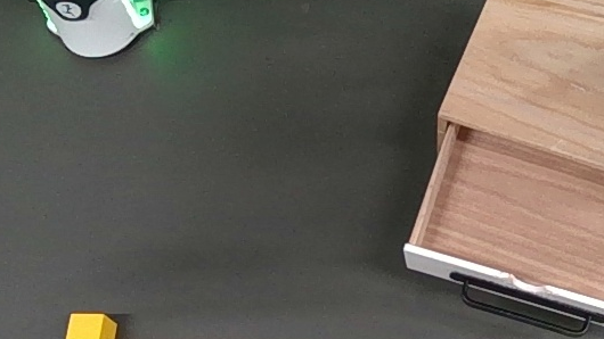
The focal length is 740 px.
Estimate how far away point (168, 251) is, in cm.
113.5
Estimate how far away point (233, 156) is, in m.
1.189
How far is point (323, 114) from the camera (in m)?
1.209
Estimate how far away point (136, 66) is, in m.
1.256
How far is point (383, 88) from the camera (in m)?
1.212
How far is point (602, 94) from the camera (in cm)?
95.6
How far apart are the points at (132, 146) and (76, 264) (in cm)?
21.3
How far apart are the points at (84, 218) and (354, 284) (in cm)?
44.1
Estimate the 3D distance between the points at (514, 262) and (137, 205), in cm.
59.7
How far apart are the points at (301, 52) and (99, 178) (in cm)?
38.7
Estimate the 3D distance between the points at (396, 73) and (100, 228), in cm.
53.1
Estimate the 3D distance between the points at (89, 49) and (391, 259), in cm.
62.8
